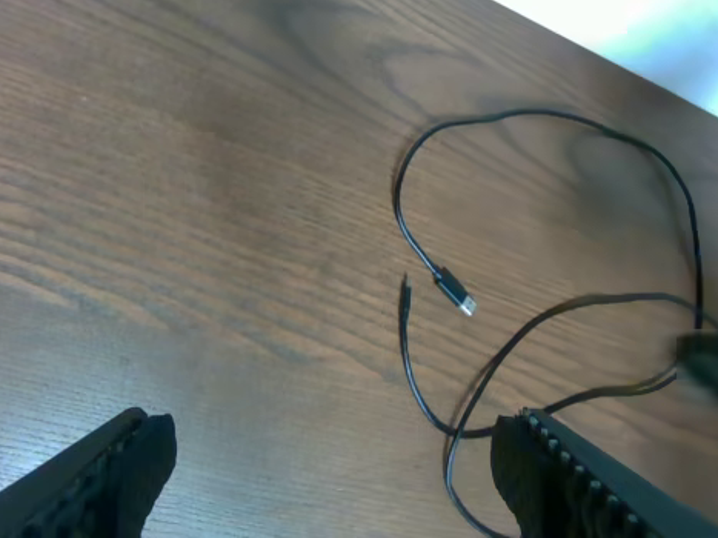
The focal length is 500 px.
Along the approach vector, what's the offset from the TCP to the plug located at (457, 292)? Report lengths in inches. Round it.
=> 11
If the gripper were to line up with the plug located at (457, 292), would it shift left or right?
=> right
